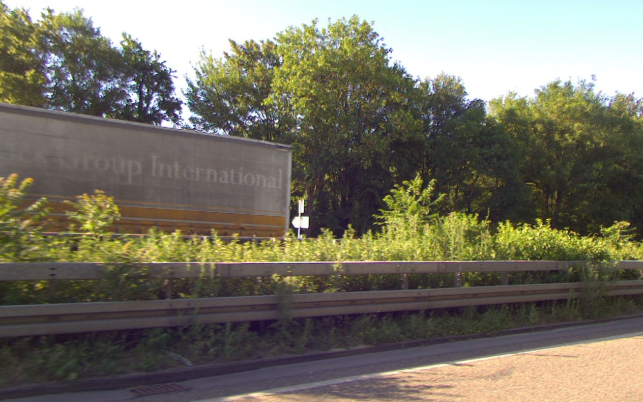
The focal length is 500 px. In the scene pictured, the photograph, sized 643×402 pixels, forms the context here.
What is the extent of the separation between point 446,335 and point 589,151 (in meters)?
43.6

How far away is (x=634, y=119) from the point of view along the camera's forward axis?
54336 mm

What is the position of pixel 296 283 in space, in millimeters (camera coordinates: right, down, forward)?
(-358, 1115, 6942)

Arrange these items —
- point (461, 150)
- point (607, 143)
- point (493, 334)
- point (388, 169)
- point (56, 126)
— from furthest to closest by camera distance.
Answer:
point (607, 143)
point (388, 169)
point (461, 150)
point (56, 126)
point (493, 334)

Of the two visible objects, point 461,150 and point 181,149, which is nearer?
point 181,149

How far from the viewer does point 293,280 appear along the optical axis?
7133mm

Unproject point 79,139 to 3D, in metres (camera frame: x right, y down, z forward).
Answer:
(-6.13, -1.49, 12.33)

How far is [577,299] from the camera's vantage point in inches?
412

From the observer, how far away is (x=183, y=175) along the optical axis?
1392cm

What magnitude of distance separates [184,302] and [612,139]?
47444 millimetres

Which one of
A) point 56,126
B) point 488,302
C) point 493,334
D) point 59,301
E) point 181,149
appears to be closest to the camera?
point 59,301

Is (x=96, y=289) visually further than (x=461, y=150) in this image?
No

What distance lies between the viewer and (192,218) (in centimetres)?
1401

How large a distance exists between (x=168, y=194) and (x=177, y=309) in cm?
834

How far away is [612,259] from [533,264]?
2.14m

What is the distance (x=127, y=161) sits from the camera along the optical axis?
13004 mm

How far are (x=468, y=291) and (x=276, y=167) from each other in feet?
27.6

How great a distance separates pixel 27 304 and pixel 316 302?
3.61 m

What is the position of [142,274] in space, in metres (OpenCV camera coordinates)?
(-2.12, 0.83, 5.72)

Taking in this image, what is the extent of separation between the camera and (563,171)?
42.1 metres

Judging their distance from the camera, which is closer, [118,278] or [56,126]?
[118,278]

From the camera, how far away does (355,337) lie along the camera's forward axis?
6.93m

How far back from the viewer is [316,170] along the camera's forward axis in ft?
54.4
